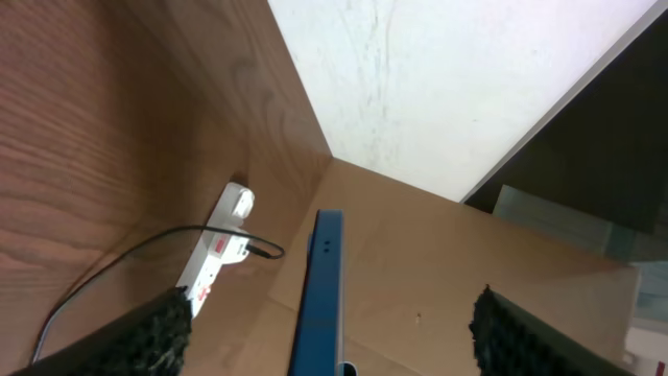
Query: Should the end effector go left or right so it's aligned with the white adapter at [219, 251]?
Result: Left, judging by the image.
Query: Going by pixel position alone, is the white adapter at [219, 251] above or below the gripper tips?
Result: In the photo, the white adapter at [219, 251] is above the gripper tips.
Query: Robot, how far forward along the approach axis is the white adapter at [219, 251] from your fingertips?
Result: 29.6 cm forward.
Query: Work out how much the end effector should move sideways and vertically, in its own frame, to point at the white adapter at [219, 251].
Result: You'd move 15.6 cm left and 20.1 cm down.
